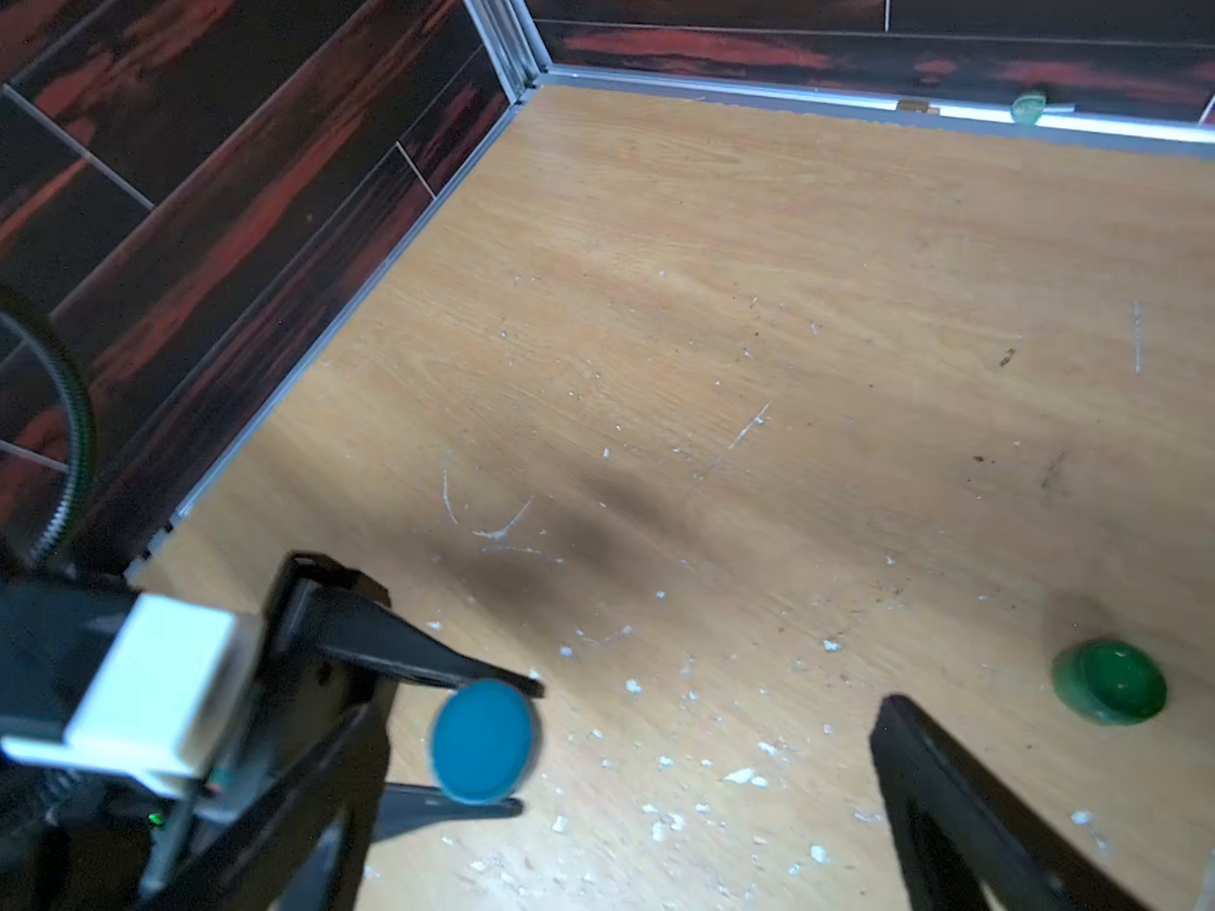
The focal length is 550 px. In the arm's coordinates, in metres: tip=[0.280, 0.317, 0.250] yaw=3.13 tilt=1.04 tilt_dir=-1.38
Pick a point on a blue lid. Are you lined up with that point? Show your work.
Blue lid: pixel (485, 726)
Going straight down, the gripper lands at: (765, 763)
Error right in the image: about -0.066 m
Error up in the image: about 0.005 m
Image right, in the arm's axes = (cos(yaw), sin(yaw)) = (cos(3.13), sin(3.13)) = (-1.000, 0.012)
Image up, in the arm's axes = (-sin(yaw), cos(yaw)) = (-0.012, -1.000)
Move = error right * image right + error up * image up = -0.066 * (-1.000, 0.012) + 0.005 * (-0.012, -1.000) = (0.066, -0.006) m
Target = tip + move = (0.280, 0.317) + (0.066, -0.006) = (0.346, 0.311) m
Distance to move = sqrt(0.066^2 + (-0.006)^2) = 0.066 m
Lined up (within 0.02 m)? 0.066 >= 0.02, so no
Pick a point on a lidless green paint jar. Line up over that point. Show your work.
Lidless green paint jar: pixel (1107, 679)
Going straight down, the gripper lands at: (765, 763)
Error right in the image: about 0.155 m
Error up in the image: about 0.030 m
Image right, in the arm's axes = (cos(yaw), sin(yaw)) = (cos(3.13), sin(3.13)) = (-1.000, 0.012)
Image up, in the arm's axes = (-sin(yaw), cos(yaw)) = (-0.012, -1.000)
Move = error right * image right + error up * image up = 0.155 * (-1.000, 0.012) + 0.030 * (-0.012, -1.000) = (-0.155, -0.028) m
Target = tip + move = (0.280, 0.317) + (-0.155, -0.028) = (0.125, 0.289) m
Distance to move = sqrt((-0.155)^2 + (-0.028)^2) = 0.158 m
Lined up before moving (within 0.02 m)? 0.158 >= 0.02, so no
